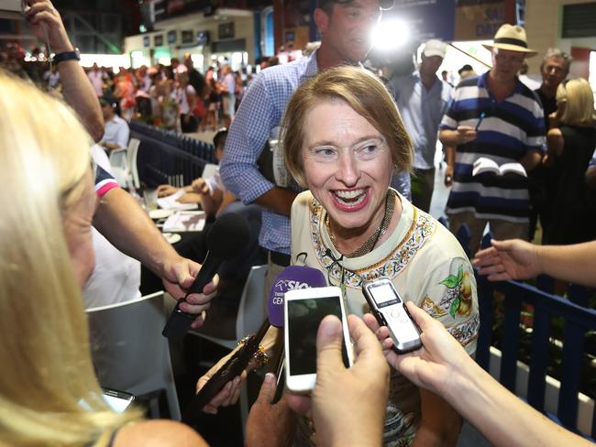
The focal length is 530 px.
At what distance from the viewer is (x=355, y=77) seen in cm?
160

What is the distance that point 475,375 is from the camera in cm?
112

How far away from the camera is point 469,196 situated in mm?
4160

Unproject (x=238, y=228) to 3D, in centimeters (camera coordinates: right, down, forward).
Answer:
(-17, 1, 156)

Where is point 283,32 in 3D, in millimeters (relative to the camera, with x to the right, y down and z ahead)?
(-551, -7410, 20609)

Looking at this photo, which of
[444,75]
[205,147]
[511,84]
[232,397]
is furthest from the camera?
[444,75]

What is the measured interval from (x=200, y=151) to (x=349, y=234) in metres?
5.96

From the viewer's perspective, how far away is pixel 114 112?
8.48 metres

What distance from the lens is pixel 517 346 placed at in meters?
2.92

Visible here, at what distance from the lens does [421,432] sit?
138 cm

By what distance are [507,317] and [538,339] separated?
0.18 metres

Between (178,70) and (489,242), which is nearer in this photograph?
(489,242)

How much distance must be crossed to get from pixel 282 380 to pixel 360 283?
40 centimetres

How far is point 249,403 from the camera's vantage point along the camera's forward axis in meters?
3.10

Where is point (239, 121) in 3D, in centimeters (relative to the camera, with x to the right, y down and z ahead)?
(-27, -48, 251)

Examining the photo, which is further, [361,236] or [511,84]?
[511,84]

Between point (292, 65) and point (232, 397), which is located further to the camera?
point (292, 65)

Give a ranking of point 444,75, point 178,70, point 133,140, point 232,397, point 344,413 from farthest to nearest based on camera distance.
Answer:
point 178,70 → point 444,75 → point 133,140 → point 232,397 → point 344,413

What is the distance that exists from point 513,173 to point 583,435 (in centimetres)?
190

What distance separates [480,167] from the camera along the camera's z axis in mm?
3682

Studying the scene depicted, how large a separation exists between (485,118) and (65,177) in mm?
3734

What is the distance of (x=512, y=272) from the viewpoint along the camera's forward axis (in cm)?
225

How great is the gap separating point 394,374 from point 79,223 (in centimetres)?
102
